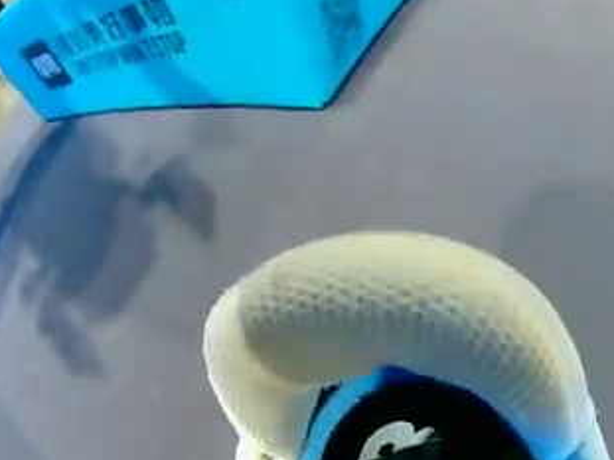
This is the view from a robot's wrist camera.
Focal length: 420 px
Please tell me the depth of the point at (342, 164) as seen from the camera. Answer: 207 mm.
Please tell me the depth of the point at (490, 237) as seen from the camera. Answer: 163 mm.
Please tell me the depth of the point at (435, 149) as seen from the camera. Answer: 196 mm.
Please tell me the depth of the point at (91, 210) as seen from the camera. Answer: 263 mm.
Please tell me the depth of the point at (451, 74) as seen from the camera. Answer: 224 mm.
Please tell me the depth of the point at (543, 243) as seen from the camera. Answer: 154 mm.
